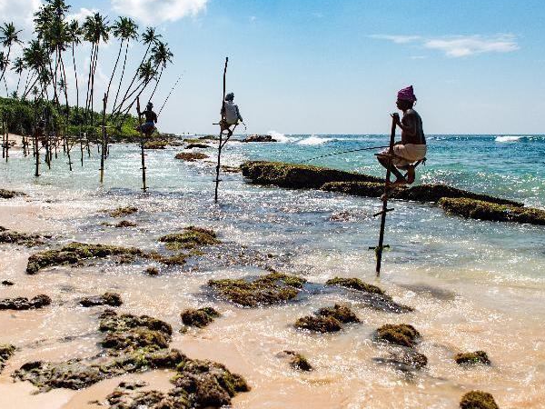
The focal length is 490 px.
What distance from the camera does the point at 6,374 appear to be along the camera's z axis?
4.95 meters

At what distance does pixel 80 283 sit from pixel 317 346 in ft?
14.7

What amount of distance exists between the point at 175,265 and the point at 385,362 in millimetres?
5280

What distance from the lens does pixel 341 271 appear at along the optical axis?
410 inches

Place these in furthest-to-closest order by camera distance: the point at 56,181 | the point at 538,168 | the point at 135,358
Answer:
the point at 538,168
the point at 56,181
the point at 135,358

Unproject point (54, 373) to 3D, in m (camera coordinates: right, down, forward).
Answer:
(-2.26, 1.74, 5.00)

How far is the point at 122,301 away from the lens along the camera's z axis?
761cm

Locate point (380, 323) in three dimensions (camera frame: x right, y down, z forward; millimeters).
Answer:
(1572, 1739, 7371)

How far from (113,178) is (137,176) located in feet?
5.72

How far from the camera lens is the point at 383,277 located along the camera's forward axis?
1000cm

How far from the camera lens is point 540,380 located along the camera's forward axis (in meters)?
5.82

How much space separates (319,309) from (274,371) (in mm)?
2233

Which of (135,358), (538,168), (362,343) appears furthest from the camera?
(538,168)

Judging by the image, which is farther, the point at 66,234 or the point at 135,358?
the point at 66,234

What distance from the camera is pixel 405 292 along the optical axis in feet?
29.7

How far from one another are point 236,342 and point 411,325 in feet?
8.29

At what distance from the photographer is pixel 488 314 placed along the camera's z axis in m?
7.87

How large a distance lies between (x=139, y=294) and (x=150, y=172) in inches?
1090

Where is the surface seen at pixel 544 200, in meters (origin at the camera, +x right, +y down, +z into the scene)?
(11.98, -0.20, 22.37)

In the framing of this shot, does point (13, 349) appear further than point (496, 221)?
No

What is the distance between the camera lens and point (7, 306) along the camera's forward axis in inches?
270

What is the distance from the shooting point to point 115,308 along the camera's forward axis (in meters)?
7.29

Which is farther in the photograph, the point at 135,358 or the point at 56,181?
the point at 56,181
